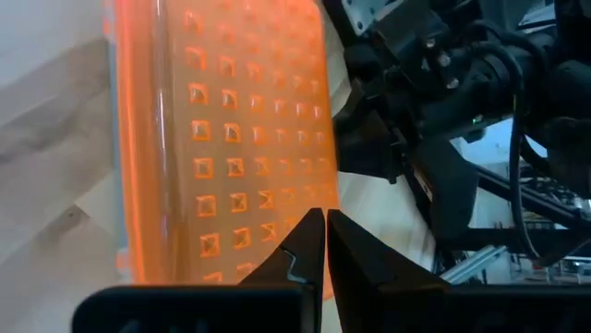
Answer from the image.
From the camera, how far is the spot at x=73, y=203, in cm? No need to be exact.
16 centimeters
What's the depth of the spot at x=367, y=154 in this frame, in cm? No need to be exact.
24 centimeters
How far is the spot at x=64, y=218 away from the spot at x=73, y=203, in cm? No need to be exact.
1 centimeter
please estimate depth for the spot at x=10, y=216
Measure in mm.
144 millimeters
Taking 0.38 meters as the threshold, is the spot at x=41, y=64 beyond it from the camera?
No
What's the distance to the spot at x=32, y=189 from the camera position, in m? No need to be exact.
0.15 meters
